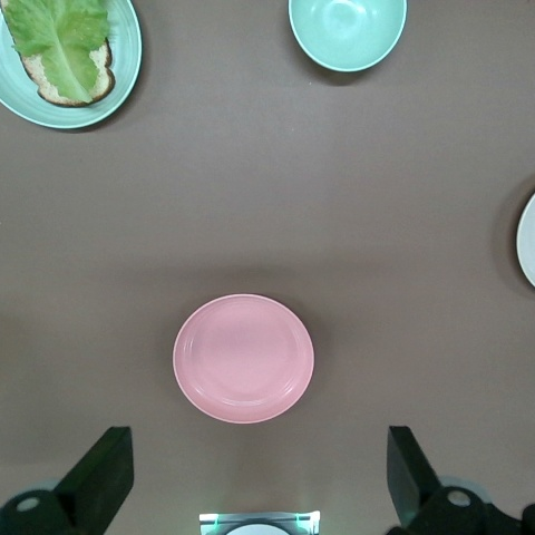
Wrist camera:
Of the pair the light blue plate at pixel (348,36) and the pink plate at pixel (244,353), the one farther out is the pink plate.
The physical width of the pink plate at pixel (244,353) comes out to 197mm.
